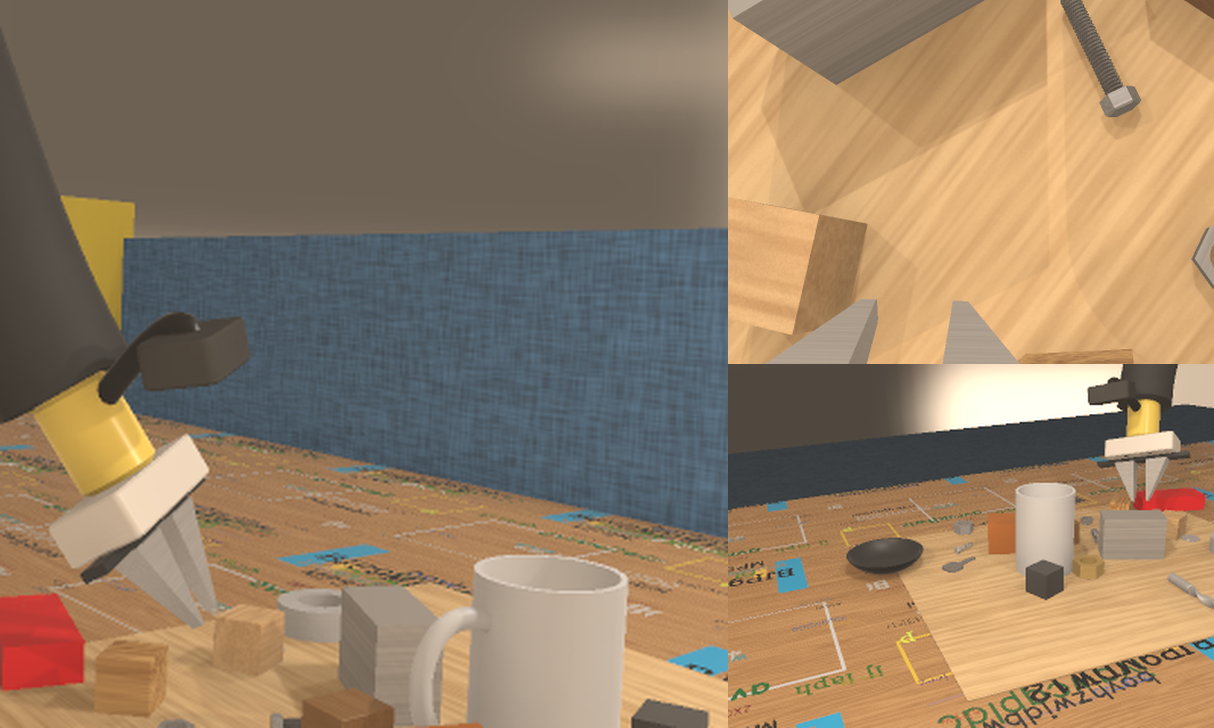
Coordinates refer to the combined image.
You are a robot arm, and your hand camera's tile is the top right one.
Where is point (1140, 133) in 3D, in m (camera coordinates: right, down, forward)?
(0.048, -0.014, 0.172)

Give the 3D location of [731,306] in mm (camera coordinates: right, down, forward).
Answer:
(-61, 32, 162)

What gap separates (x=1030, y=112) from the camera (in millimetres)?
181

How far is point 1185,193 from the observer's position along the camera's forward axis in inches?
6.59

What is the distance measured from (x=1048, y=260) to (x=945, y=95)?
5.9 centimetres

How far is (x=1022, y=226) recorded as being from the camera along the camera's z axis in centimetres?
17.7

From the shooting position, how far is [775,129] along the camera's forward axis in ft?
0.659

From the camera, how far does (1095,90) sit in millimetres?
177

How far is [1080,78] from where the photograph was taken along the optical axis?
17.9 centimetres

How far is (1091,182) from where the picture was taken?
0.174m

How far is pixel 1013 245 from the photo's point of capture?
17.7 centimetres
